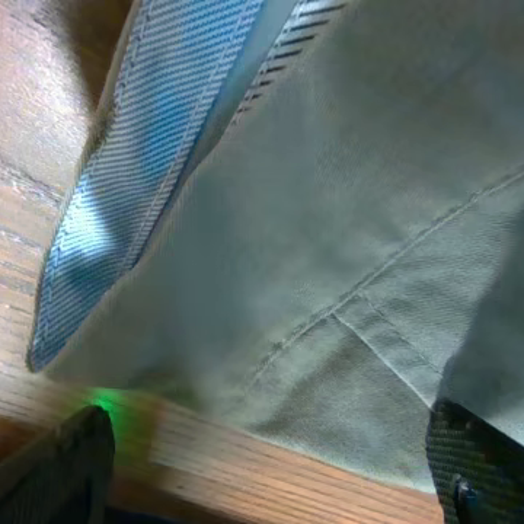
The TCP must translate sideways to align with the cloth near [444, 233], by 3.4 centimeters right.
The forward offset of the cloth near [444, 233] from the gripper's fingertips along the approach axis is 1.2 centimeters.
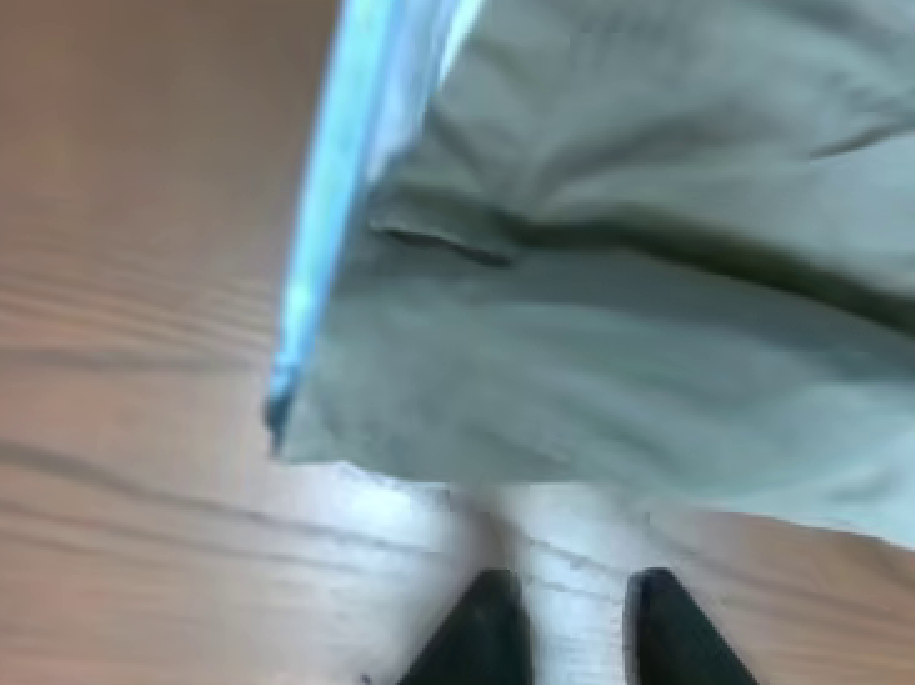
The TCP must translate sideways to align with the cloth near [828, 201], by 10.1 centimeters right.
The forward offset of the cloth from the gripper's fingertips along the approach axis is 23.9 centimeters.
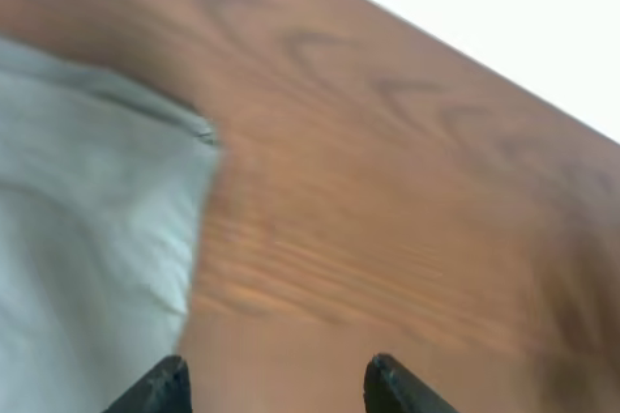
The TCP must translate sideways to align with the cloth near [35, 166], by 15.0 centimeters left.
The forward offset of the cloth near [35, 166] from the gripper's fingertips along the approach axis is 18.0 centimeters.
